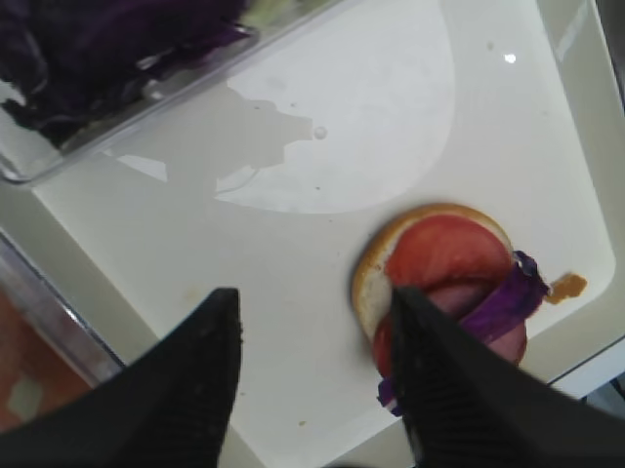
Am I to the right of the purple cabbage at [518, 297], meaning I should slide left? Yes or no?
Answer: no
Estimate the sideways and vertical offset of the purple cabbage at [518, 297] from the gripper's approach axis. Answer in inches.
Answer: 3.7 in right, 1.8 in down
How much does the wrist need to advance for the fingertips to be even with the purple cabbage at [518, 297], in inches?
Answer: approx. 3.4 in
